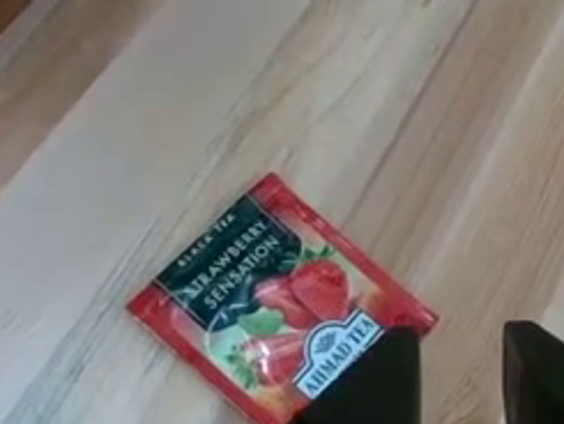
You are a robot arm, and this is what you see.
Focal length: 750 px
The camera sees the red sachet at 282,298 at a depth of 24.1 centimetres.
The surface at 63,369 and the red sachet at 282,298 are 6.8 centimetres apart.
Looking at the surface at 189,367 and the surface at 438,56, what sits nearer the lens is the surface at 189,367.
The segment joining the surface at 231,206 and the surface at 291,153 has a length of 2.9 centimetres.
In camera coordinates, the surface at 433,395 has a depth of 23.7 centimetres.
The distance from the camera to the surface at 231,206 comes out to 25.6 centimetres.
The surface at 63,369 lies at roughly 23.2 centimetres from the camera.
